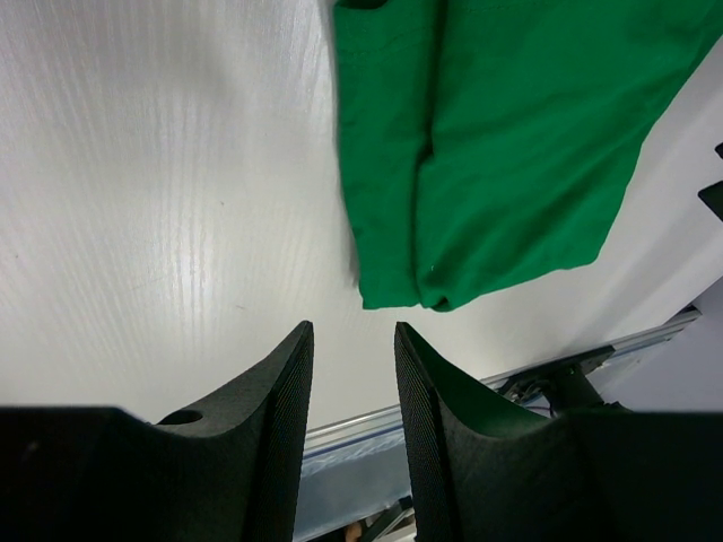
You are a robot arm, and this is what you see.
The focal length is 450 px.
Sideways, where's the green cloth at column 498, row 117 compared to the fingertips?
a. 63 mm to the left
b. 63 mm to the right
b
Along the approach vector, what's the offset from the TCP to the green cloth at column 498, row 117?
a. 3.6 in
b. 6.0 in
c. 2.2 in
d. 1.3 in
a
